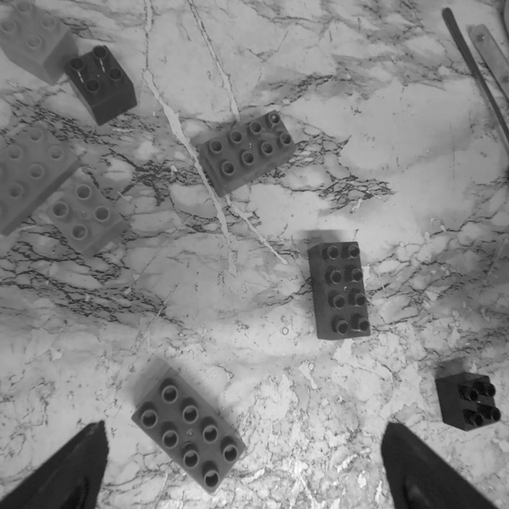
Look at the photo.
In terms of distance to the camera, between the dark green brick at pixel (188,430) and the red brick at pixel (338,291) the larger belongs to the red brick.
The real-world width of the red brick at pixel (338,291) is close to 3.5 cm.
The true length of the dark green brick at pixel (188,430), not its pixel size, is 6.4 cm.
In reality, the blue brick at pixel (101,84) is 3.2 cm wide.
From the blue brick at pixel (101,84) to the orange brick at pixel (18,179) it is 7.4 cm.
